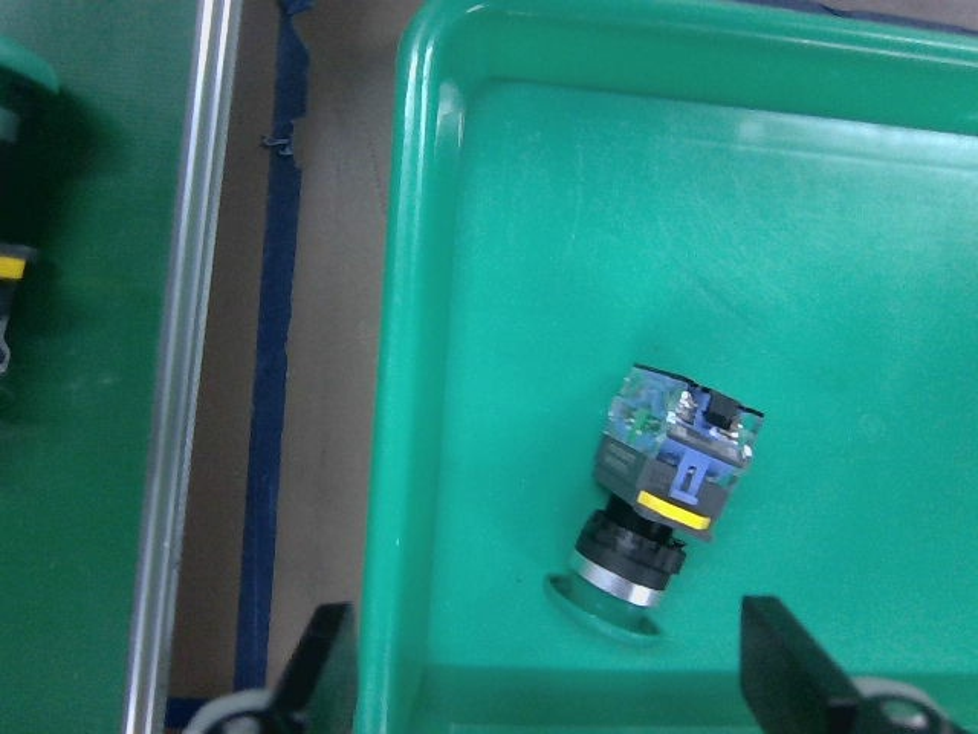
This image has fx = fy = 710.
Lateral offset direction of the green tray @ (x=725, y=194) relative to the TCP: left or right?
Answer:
Right.
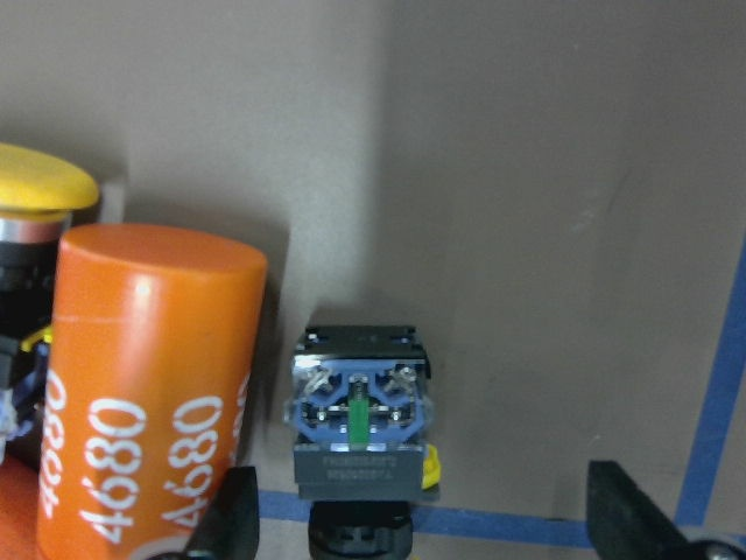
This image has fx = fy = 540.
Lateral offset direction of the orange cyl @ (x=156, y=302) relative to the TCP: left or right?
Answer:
Left.
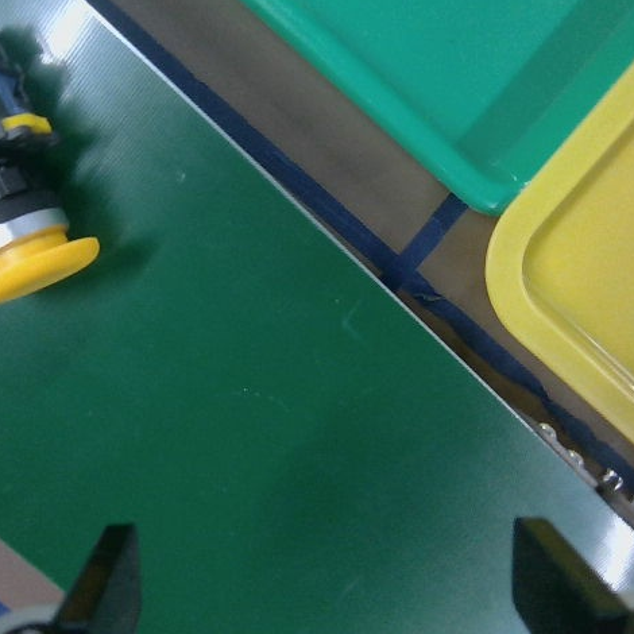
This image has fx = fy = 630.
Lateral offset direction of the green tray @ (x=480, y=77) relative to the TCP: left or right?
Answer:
Right.
